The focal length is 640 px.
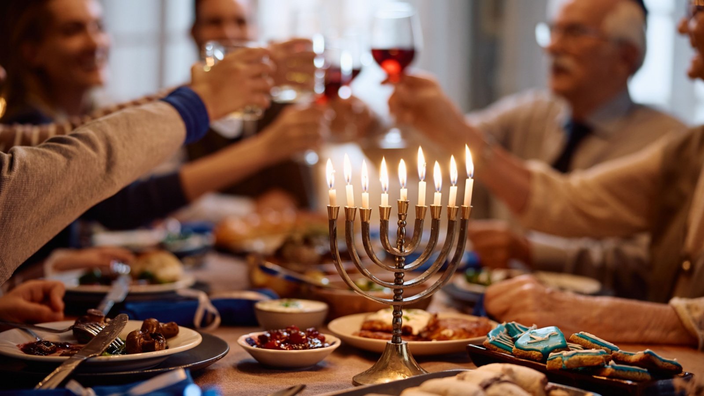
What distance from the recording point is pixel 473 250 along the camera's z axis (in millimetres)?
2383

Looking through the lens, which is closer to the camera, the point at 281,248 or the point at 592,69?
the point at 281,248

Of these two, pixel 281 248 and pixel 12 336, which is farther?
pixel 281 248

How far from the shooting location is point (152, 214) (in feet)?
7.89

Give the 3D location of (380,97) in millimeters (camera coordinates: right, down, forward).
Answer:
(207, -736, 4672)

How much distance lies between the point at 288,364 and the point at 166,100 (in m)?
0.56

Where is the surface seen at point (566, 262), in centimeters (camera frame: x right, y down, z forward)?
(77, 23, 229)

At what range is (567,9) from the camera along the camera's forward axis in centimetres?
305

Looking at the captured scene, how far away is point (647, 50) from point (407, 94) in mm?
1946

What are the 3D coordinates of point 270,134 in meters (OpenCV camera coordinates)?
(-0.29, -0.22, 2.25)

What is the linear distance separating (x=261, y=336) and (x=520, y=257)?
1516 millimetres

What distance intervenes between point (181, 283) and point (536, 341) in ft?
3.04

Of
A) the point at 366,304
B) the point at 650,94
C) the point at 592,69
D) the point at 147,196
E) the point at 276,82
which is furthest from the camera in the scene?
the point at 650,94

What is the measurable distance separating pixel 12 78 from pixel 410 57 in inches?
68.5

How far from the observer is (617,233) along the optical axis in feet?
6.95

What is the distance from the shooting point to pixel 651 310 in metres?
1.26

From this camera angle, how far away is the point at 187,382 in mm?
778

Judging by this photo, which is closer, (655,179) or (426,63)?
(655,179)

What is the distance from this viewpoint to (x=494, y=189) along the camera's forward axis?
2268mm

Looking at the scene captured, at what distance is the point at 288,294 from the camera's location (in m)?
1.50

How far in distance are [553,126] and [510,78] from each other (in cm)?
126

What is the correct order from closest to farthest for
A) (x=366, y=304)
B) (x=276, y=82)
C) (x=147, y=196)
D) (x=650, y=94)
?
(x=366, y=304) → (x=276, y=82) → (x=147, y=196) → (x=650, y=94)

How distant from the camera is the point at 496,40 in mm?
4547
